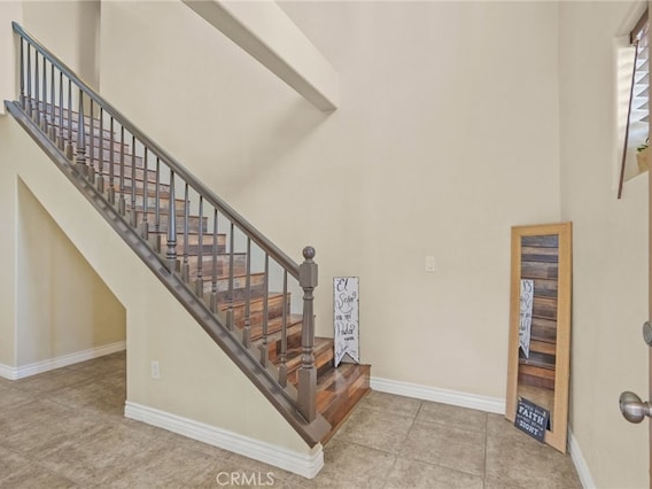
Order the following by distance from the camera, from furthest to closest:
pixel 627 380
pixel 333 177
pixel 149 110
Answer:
pixel 149 110 > pixel 333 177 > pixel 627 380

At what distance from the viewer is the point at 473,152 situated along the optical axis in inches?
112

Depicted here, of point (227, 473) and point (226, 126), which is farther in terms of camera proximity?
point (226, 126)

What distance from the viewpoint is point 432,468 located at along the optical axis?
6.83ft

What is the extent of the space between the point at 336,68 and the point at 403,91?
0.70m

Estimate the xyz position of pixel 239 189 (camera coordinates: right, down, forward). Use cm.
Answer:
(-92, -58, 383)

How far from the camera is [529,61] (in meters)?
2.63

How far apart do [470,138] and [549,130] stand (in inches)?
21.4

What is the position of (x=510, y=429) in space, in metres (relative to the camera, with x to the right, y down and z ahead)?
(1.29, 1.30, 2.49)

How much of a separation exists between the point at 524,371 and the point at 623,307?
1.36m

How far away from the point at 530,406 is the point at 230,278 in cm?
225

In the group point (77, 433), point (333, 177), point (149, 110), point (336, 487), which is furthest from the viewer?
point (149, 110)

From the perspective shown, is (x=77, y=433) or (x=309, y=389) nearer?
(x=309, y=389)

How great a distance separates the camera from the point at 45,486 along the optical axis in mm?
1961

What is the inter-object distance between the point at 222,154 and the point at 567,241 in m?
3.29

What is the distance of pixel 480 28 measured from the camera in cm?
279

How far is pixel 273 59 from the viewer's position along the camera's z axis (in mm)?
2552

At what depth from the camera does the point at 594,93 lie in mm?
1806

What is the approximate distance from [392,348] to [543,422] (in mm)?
1199

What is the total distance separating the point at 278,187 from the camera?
11.9ft

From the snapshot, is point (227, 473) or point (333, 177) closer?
point (227, 473)

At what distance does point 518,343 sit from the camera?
261cm

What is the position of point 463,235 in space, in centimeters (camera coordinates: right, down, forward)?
(111, -7, 288)
